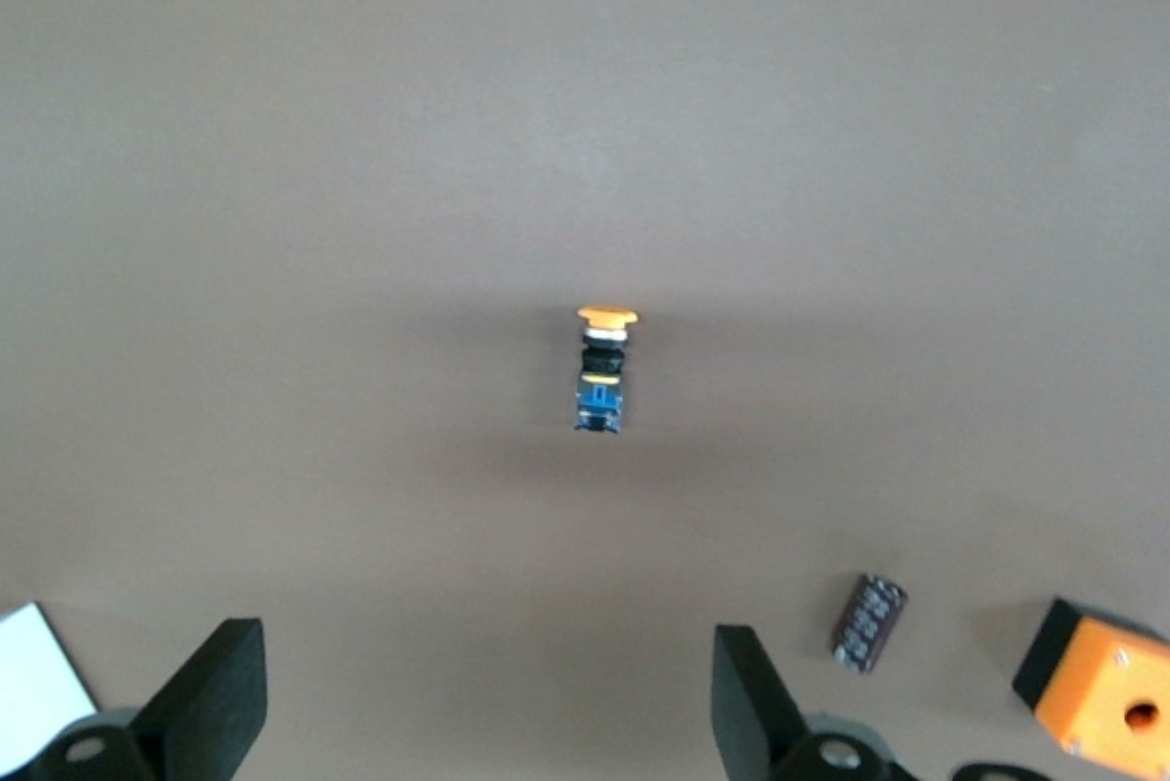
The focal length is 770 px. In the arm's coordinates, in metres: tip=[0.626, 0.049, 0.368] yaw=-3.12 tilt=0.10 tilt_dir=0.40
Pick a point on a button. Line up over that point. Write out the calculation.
Button: pixel (597, 370)
Going straight down, the gripper lands at: (576, 369)
Error right in the image ≈ 0.016 m
Error up in the image ≈ 0.005 m
Image right, in the arm's axes = (cos(yaw), sin(yaw)) = (cos(-3.12), sin(-3.12)) = (-1.000, -0.022)
Image up, in the arm's axes = (-sin(yaw), cos(yaw)) = (0.022, -1.000)
Move = error right × image right + error up × image up = 0.016 × (-1.000, -0.022) + 0.005 × (0.022, -1.000) = (-0.016, -0.005) m
Target = tip + move = (0.626, 0.049) + (-0.016, -0.005) = (0.610, 0.044) m
Length of the move = √((-0.016)² + (-0.005)²) = 0.017 m
Lined up already (within 0.02 m)? 0.017 < 0.02, so yes
